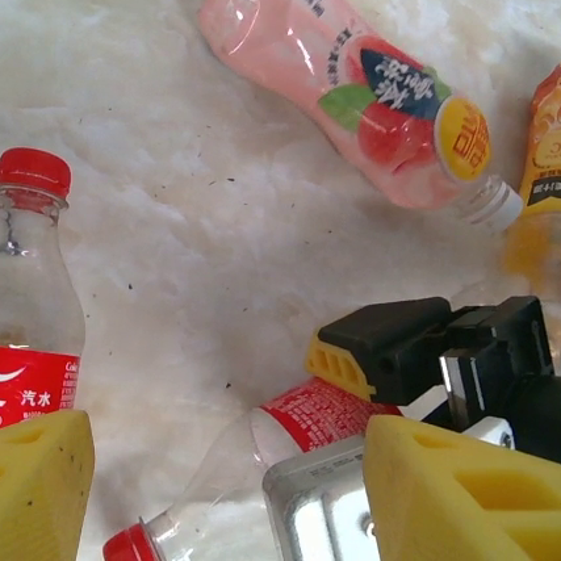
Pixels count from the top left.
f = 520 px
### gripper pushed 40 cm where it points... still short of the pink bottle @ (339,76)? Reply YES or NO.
NO

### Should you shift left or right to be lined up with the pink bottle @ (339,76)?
right

